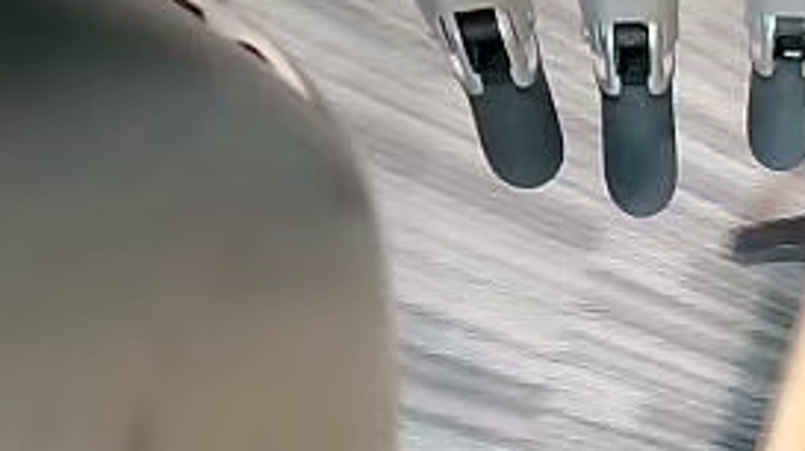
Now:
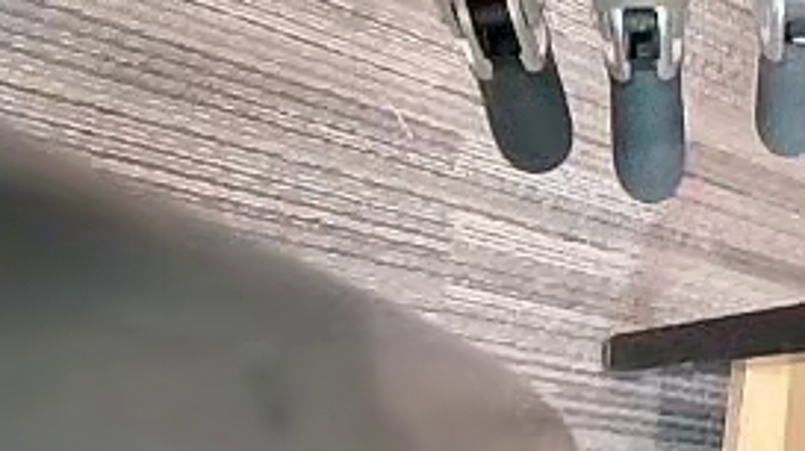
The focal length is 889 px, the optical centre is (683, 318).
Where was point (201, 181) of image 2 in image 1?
hidden
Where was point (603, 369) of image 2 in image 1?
[723, 253]
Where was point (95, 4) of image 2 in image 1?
out of view
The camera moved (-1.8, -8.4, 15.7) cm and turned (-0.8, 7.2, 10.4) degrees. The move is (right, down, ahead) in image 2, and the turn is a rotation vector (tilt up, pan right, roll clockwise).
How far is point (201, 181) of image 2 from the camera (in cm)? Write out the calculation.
Match in image 1: hidden, so can't triangulate
Depth by eye ≈ 39.5 cm
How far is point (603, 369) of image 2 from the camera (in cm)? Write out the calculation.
Match in image 1: (723, 253)
Lens distortion: small
Without the rotation = (723, 253) rotated by (0.8, -7.2, -10.4) degrees = (598, 244)
Shift in y = 244 - 369 = -125 px
Pixels from centre = 244 - 318 = -74 px
Depth = (focal length · move down - pixels from centre · move ahead) / shift = (889 · (-8.4) - (-74) · 15.7) / (-125) = (-7467.6 - (-1161.8)) / (-125) = -6305.8 / (-125) = 50.4 cm
